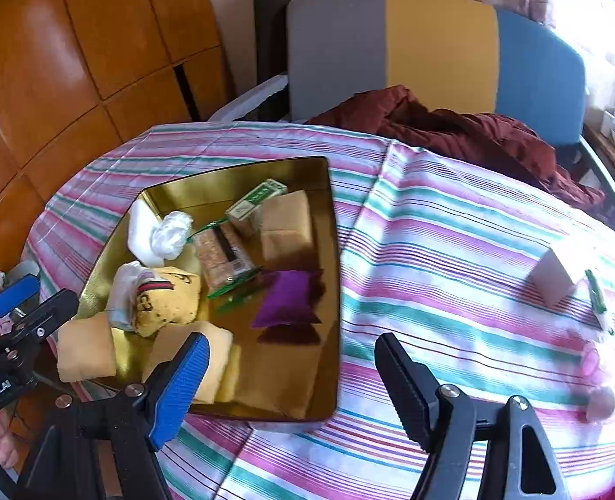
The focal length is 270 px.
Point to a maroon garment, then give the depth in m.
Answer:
(449, 127), 0.459 m

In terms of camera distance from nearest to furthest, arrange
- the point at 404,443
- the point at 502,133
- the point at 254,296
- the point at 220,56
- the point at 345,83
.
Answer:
the point at 404,443 → the point at 254,296 → the point at 502,133 → the point at 345,83 → the point at 220,56

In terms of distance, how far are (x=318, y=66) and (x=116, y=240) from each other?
2.950ft

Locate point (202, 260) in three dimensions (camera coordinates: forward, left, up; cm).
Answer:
(27.0, 11.1, -1.1)

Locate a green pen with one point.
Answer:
[596, 297]

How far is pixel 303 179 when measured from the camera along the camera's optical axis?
1.091 ft

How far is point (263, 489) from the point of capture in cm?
14.2

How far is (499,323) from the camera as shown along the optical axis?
207mm

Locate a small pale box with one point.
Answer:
(552, 278)

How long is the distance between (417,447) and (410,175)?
34.3cm

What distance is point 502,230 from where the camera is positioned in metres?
0.280

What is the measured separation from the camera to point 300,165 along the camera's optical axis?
31.9cm

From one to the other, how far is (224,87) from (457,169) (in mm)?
1305

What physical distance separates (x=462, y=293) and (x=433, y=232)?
0.267 ft

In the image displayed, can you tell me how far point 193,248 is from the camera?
312 millimetres

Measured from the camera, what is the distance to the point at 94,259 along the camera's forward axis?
1.106ft

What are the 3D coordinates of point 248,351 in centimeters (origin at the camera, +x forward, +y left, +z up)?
(22.4, 5.2, -9.0)

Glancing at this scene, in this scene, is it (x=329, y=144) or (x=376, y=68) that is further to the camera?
(x=376, y=68)

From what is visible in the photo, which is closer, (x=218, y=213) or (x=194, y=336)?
(x=194, y=336)

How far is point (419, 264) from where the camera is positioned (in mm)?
259
